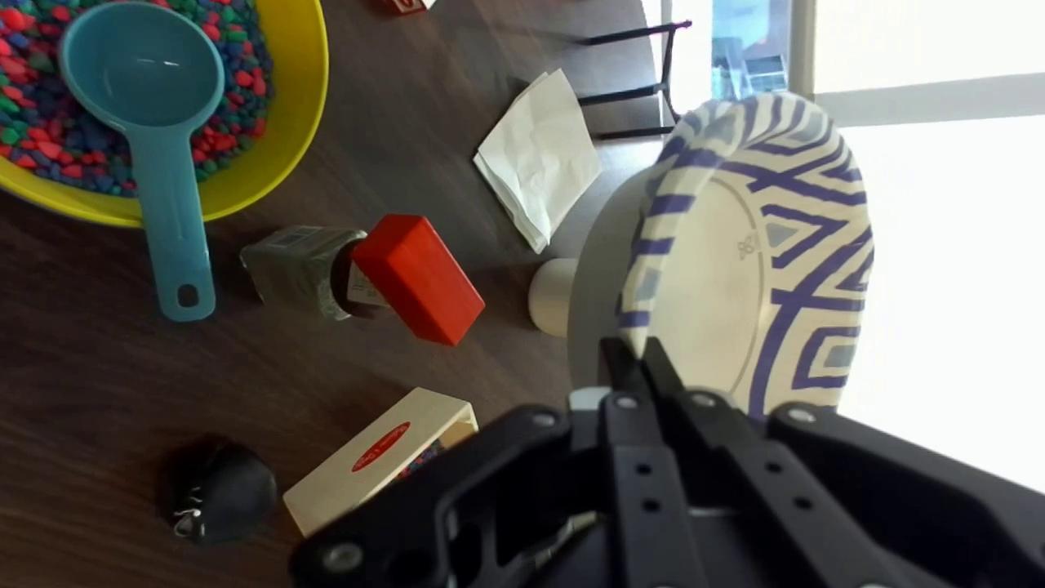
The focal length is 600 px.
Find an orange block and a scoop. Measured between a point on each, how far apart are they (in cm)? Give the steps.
Orange block: pixel (404, 260), depth ≈ 26.0 cm
Scoop: pixel (143, 72), depth ≈ 28.0 cm
Offset in the image plane ≈ 15.4 cm
Depth offset = 28.0 − 26.0 = 2.0 cm
Straight-line distance = √(offset in the image plane² + depth offset²) = √(15.4² + 2.0²) = 15.5 cm
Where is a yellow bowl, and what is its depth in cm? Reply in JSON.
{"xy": [237, 186], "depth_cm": 30.3}
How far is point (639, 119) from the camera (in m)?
0.732
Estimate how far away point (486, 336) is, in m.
0.562
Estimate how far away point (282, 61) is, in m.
0.327
